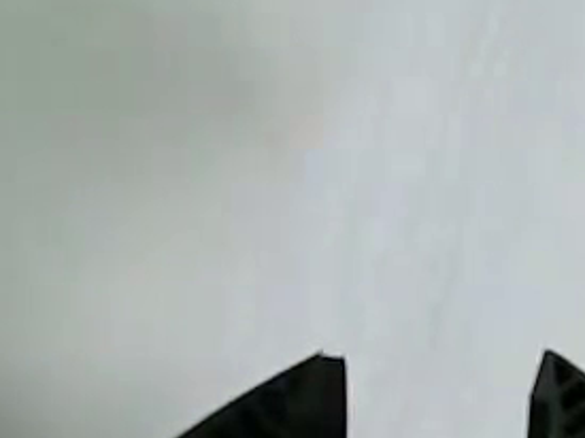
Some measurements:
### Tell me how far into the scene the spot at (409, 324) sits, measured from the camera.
18.6 cm from the camera.

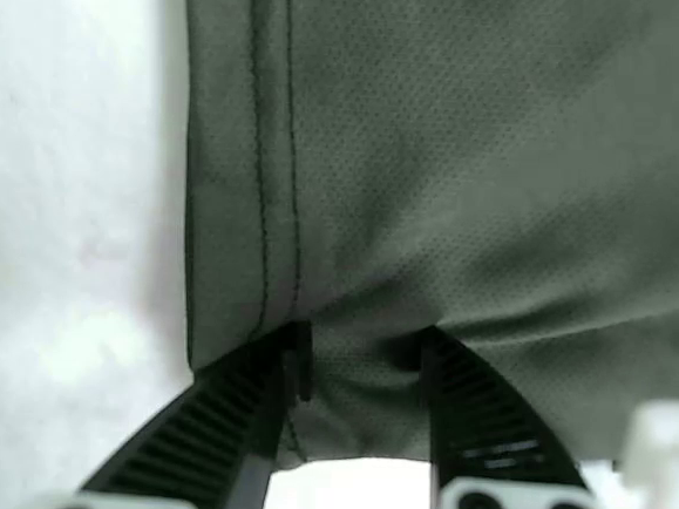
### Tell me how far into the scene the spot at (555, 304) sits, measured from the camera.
13.4 cm from the camera.

